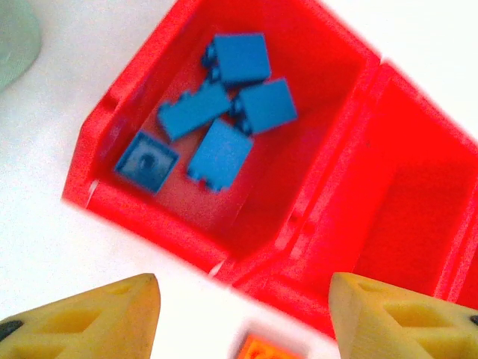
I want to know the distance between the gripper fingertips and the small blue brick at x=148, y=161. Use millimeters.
128 mm

